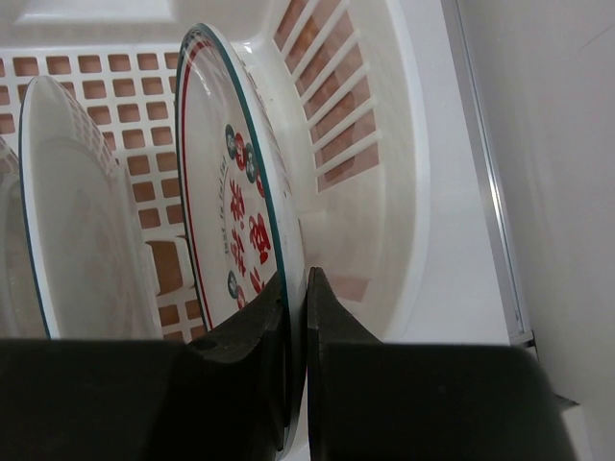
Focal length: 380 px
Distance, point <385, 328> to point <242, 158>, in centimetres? 11 centimetres.
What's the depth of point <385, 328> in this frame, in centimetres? 19 centimetres.
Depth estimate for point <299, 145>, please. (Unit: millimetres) 335 millimetres.
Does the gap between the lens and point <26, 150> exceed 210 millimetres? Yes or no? No.
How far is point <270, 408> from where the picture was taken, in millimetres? 67 millimetres.
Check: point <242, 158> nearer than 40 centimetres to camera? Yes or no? Yes.
